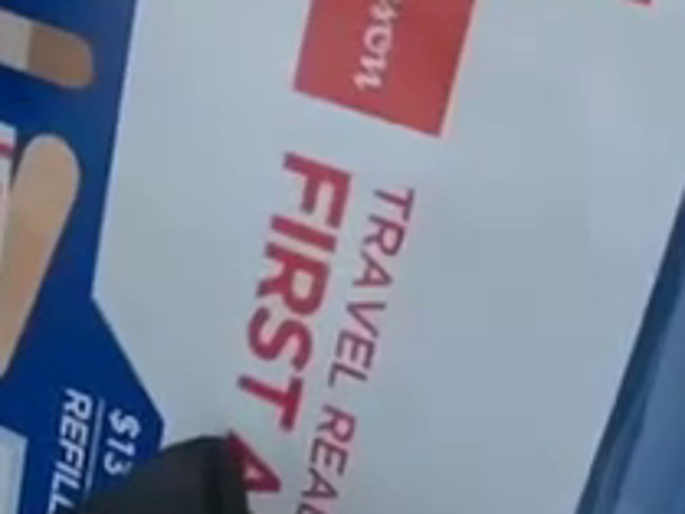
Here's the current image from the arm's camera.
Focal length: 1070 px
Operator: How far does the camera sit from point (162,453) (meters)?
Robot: Approximately 0.103 meters
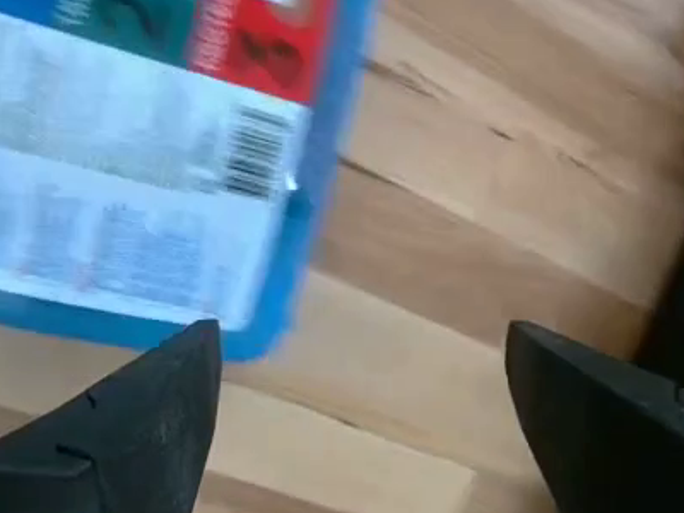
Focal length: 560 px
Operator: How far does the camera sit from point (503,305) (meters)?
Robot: Approximately 0.241 meters
